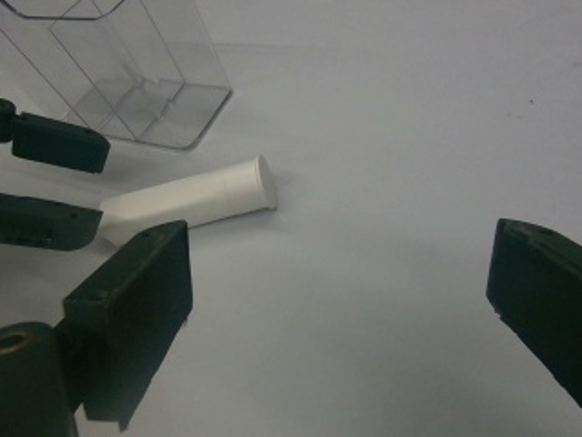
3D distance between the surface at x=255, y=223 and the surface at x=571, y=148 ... 0.153 m
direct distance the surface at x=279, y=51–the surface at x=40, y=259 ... 0.198 m
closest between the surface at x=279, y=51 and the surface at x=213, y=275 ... the surface at x=213, y=275
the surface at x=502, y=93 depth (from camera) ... 0.206 m
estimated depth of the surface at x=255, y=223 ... 0.198 m
